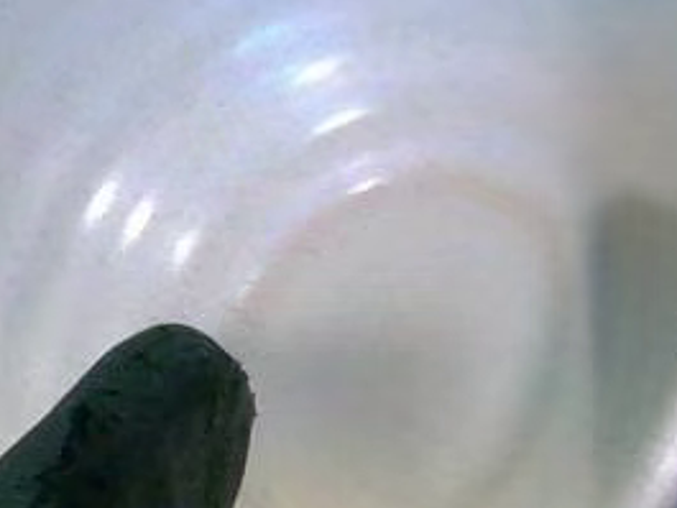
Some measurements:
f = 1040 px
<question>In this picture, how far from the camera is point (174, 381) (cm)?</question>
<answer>Approx. 8.9 centimetres</answer>
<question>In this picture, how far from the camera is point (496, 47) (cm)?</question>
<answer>Approx. 15.9 centimetres</answer>
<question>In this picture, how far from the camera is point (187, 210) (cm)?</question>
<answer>Approx. 19.0 centimetres</answer>
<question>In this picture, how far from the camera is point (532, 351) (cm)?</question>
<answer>Approx. 14.7 centimetres</answer>
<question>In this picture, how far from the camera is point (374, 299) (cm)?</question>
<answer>Approx. 17.1 centimetres</answer>
